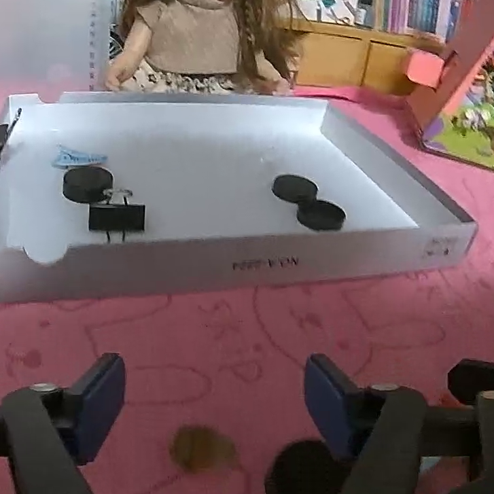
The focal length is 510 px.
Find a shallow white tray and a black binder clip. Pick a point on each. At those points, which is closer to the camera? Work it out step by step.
Shallow white tray: at (221, 264), depth ≈ 25.8 cm
Black binder clip: at (116, 219), depth ≈ 29.4 cm
Comparison: 25.8 < 29.4
Closer to the camera: shallow white tray
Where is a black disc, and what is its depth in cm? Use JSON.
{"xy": [300, 476], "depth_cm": 17.0}
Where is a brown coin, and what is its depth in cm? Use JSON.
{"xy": [201, 448], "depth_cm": 18.8}
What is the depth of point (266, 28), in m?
0.487
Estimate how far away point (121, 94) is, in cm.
42.2
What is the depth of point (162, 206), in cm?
33.3
